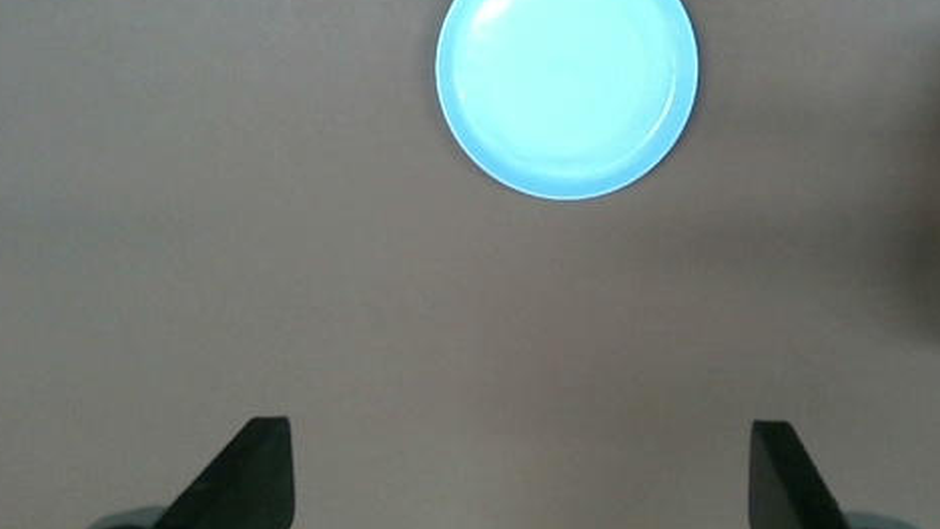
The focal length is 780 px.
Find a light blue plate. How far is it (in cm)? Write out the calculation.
Location: (566, 67)
Edges: (437, 68), (696, 68)
Size in the image = 696 − 437 = 259 px
Physical size ≈ 18.5 cm
Distance from the camera = focal length × physical size / size in the image = 780 × 18.5 / 259 = 55.7 cm
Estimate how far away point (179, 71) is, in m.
0.57
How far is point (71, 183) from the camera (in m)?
0.59
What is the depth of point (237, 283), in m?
0.60
